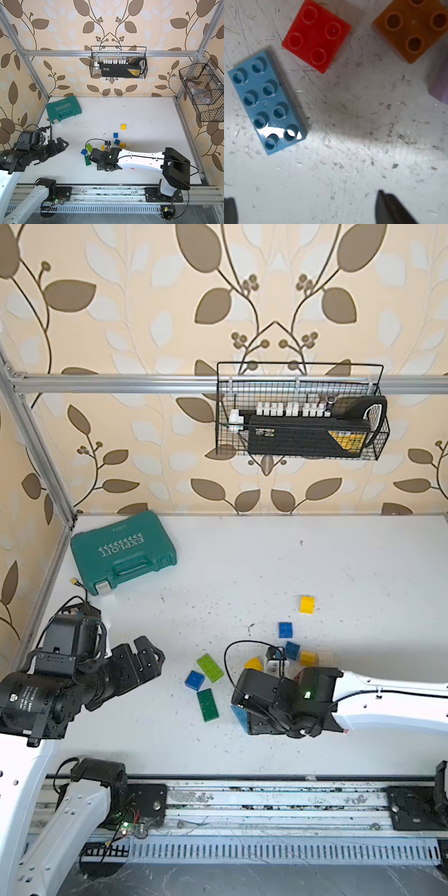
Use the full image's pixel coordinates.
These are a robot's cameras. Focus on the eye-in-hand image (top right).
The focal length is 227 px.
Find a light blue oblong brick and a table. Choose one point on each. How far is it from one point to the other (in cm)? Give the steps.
Light blue oblong brick: pixel (265, 102), depth ≈ 15.9 cm
Table: pixel (393, 182), depth ≈ 16.0 cm
Gap in the image plane ≈ 10.4 cm
Depth gap = 16.0 - 15.9 = 0.1 cm
Straight-line distance = sqrt(gap in the image plane^2 + depth gap^2) = sqrt(10.4^2 + 0.1^2) = 10.4 cm
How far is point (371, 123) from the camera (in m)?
0.158
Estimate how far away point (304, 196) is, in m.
0.173
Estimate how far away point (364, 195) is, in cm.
16.5
